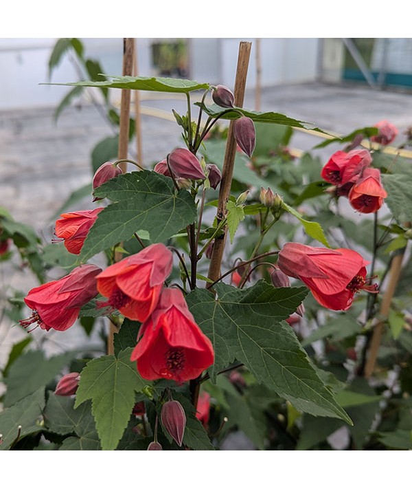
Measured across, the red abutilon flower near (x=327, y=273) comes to 3.1 cm.
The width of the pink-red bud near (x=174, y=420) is 1.4 cm.
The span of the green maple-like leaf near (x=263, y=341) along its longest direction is 10.8 cm.
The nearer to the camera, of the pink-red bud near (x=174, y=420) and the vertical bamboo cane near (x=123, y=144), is the pink-red bud.
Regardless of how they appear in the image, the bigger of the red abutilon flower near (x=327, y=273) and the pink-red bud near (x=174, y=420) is the red abutilon flower.
